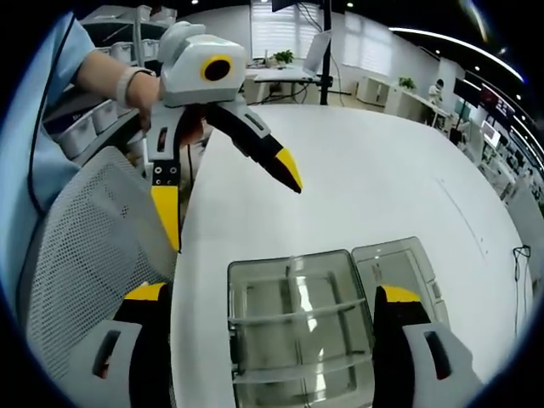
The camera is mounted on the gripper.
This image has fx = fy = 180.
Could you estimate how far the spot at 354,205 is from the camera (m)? Its depth is about 0.263m.
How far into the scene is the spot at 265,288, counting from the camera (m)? That's 0.183m.
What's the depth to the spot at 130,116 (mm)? Estimated at 1157mm.
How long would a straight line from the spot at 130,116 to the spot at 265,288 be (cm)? 194.0cm
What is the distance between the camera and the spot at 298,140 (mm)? That's 403mm.
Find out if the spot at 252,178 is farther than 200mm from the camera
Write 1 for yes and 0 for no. 1
